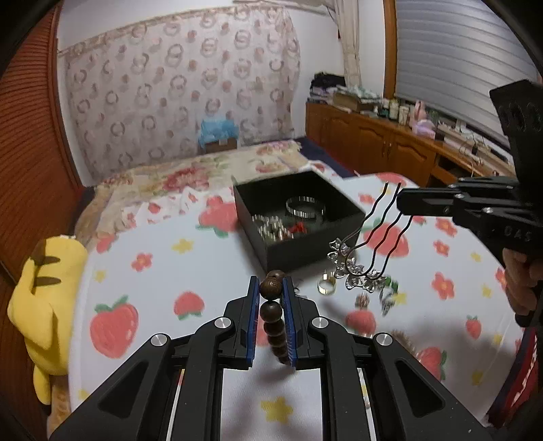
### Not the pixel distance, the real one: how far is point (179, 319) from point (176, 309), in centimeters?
roughly 1.4 centimeters

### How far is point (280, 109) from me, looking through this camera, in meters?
roughly 1.903 meters

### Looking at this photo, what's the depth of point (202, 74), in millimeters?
roughly 1435 millimeters

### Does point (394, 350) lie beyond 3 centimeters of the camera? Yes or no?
yes

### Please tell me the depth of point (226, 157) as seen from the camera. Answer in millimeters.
roughly 1229 millimeters

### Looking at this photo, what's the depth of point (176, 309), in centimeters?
roughly 20.2 centimeters

